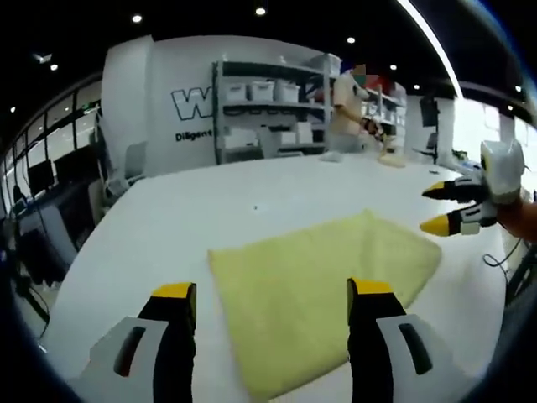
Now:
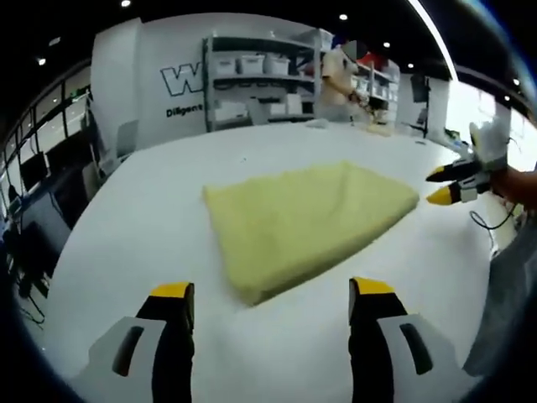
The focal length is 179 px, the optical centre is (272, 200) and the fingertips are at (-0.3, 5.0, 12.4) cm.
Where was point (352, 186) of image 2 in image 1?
[376, 249]
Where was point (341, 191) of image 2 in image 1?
[365, 253]
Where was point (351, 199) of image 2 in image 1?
[375, 264]
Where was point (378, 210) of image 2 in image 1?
[404, 277]
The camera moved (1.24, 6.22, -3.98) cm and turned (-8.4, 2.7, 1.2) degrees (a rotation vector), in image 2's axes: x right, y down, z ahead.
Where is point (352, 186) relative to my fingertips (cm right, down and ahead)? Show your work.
Match in image 1: (376, 249)
Lens distortion: too large to triangulate
Depth ≈ 31.2 cm
Right of the camera ≈ 15.2 cm
Down from the camera ≈ -2.7 cm
Offset = (right, down, depth) - fingertips = (15.2, -2.7, 31.2) - (-0.3, 5.0, 12.4) = (15.5, -7.7, 18.8) cm
Between the fingers? no
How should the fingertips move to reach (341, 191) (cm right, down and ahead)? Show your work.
Match in image 1: (365, 253)
Lens distortion: too large to triangulate
Depth ≈ 30.1 cm
Right of the camera ≈ 12.4 cm
Down from the camera ≈ -1.8 cm
Offset = (right, down, depth) - fingertips = (12.4, -1.8, 30.1) - (-0.3, 5.0, 12.4) = (12.7, -6.8, 17.7) cm
Between the fingers? no
